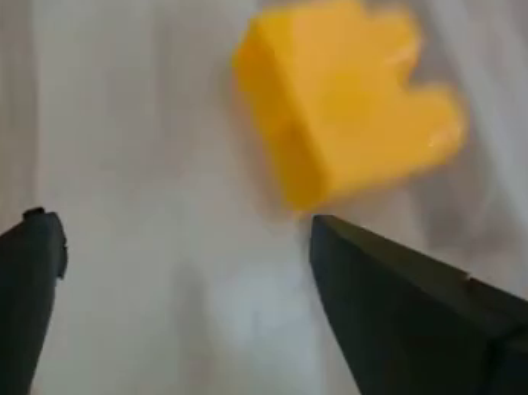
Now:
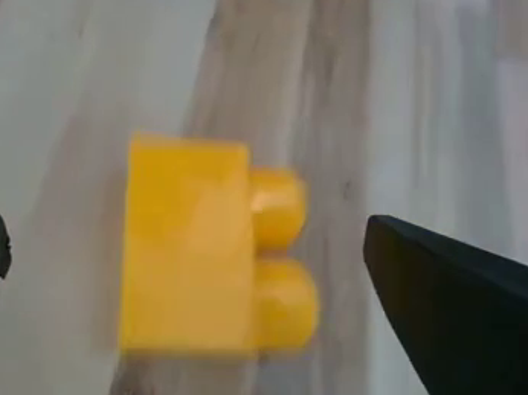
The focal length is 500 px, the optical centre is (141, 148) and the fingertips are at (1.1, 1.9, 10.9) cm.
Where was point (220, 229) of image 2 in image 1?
[371, 70]
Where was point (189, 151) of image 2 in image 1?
[319, 11]
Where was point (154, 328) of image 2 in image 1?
[355, 170]
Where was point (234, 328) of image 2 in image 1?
[417, 149]
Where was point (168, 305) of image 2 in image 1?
[357, 148]
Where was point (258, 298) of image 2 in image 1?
[422, 118]
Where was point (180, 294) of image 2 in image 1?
[363, 135]
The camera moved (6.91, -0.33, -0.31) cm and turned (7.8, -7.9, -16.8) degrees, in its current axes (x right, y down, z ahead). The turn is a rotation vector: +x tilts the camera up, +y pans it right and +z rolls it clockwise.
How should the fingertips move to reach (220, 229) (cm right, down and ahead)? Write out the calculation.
Same point in image 1: (371, 70)
Lens distortion: small
Corrected for the turn = (371, 70) rotated by (-7.8, 7.9, 16.8) degrees = (463, 220)
Disparity in x = 463 − 220 = 243 px
Pixels from centre = 463 − 141 = 322 px
Depth = (focal length × move right − pixels from centre × move ahead) ÷ disparity = (500 × 6.91 − 322 × (-0.31)) ÷ 243 = (3455 − (-99.82)) ÷ 243 = 3554.82 ÷ 243 = 14.6 cm
Right of the camera = (x − centre x) × depth ÷ focal length = (220 − 141) × 14.6 ÷ 500 = 2.3 cm
Down from the camera = (y − centre y) × depth ÷ focal length = (229 − 148) × 14.6 ÷ 500 = 2.4 cm
Offset = (right, down, depth) − fingertips = (2.3, 2.4, 14.6) − (1.1, 1.9, 10.9) = (1.2, 0.5, 3.7) cm
Would closing now pinch that exact spot? no
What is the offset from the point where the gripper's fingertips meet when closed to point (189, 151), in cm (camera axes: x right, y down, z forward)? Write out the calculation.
Same point in image 1: (319, 11)
Lens distortion: small
Corrected for the turn = (319, 11) rotated by (-7.8, 7.9, 16.8) degrees = (420, 144)
Disparity in x = 420 − 189 = 231 px
Pixels from centre = 420 − 141 = 279 px
Depth = (focal length × move right − pixels from centre × move ahead) ÷ disparity = (500 × 6.91 − 279 × (-0.31)) ÷ 231 = (3455 − (-86.49)) ÷ 231 = 3541.49 ÷ 231 = 15.3 cm
Right of the camera = (x − centre x) × depth ÷ focal length = (189 − 141) × 15.3 ÷ 500 = 1.5 cm
Down from the camera = (y − centre y) × depth ÷ focal length = (151 − 148) × 15.3 ÷ 500 = 0.1 cm
Offset = (right, down, depth) − fingertips = (1.5, 0.1, 15.3) − (1.1, 1.9, 10.9) = (0.4, -1.8, 4.4) cm
Would closing now pinch that exact spot? no
